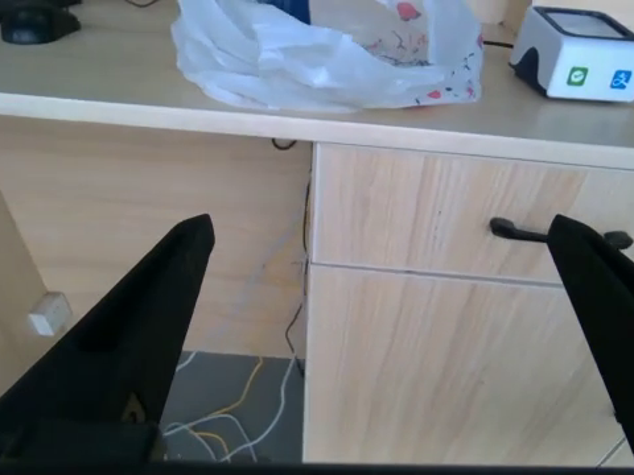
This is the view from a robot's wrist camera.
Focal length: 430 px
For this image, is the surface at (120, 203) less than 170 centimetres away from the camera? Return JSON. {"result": true}
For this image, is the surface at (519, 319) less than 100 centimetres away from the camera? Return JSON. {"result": true}
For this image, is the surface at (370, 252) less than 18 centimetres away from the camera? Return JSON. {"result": false}
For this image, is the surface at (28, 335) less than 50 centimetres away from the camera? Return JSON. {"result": false}
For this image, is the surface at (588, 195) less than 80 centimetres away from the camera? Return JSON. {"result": true}
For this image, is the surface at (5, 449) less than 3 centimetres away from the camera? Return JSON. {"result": false}
